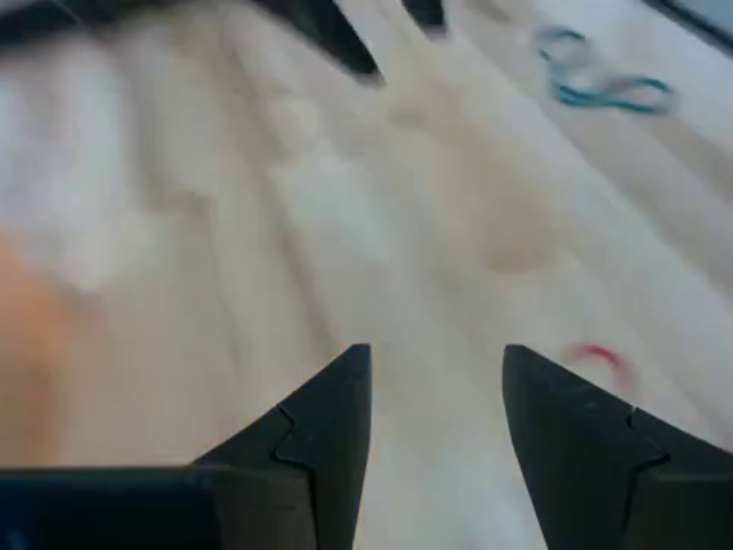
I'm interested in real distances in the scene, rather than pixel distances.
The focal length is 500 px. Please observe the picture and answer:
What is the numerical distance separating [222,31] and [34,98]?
16.6 cm

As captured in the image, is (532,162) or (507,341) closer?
(507,341)

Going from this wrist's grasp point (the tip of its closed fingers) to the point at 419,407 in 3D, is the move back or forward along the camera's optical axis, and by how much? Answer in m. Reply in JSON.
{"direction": "forward", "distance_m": 0.113}

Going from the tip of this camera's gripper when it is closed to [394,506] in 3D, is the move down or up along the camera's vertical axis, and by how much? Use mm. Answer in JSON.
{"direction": "down", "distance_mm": 74}

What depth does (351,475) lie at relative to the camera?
0.082 metres

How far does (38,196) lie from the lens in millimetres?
351

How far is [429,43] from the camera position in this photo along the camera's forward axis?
386 millimetres

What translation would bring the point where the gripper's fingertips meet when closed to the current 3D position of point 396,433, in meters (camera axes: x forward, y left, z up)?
(0.108, 0.003, -0.049)

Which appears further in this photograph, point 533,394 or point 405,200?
point 405,200

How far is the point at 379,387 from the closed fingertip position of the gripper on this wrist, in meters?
0.126

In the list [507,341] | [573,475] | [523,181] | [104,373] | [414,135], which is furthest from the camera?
[414,135]

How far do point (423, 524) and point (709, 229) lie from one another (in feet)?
0.680

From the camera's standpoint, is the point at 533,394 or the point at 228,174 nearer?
the point at 533,394

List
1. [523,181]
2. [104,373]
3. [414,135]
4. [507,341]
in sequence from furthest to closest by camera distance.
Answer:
1. [414,135]
2. [523,181]
3. [104,373]
4. [507,341]

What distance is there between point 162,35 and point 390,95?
24.1cm

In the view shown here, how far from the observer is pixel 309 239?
29.0 centimetres

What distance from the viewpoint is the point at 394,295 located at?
258 millimetres

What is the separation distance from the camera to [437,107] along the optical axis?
13.37 inches

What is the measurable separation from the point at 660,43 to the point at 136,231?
0.382 m

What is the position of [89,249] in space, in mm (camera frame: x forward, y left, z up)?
(313, 170, 16)

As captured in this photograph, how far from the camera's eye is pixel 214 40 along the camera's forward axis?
17.23 inches

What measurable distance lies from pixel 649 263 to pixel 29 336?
33.2cm

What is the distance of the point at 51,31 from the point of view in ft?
1.567

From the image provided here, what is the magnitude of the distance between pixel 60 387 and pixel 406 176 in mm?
222

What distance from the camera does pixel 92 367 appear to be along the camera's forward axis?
0.863 ft

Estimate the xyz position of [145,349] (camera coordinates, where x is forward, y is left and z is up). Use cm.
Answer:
(26.4, 11.5, -3.9)

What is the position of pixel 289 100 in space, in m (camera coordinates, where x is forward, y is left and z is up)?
(0.371, 0.057, 0.130)
